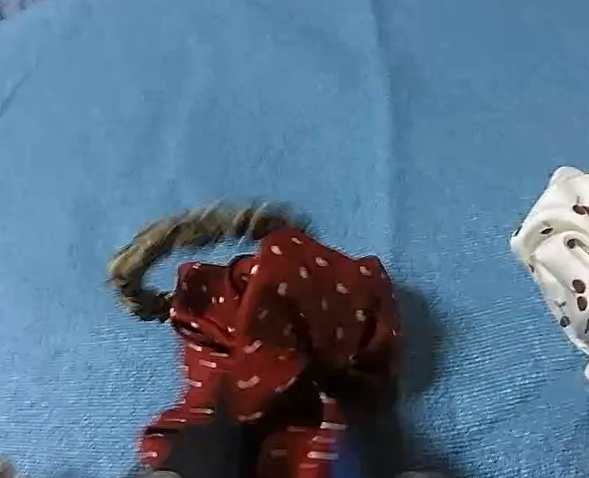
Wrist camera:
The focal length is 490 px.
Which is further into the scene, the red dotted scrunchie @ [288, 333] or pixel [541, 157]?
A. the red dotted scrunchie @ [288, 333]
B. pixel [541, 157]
B.

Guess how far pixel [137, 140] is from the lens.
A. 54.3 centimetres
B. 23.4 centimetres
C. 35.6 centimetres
B.

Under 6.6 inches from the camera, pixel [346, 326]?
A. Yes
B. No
A.

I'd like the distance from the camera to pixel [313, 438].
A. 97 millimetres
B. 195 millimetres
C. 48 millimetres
A.

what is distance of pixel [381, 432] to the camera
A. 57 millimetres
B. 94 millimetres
B.

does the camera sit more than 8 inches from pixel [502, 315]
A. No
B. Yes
A.

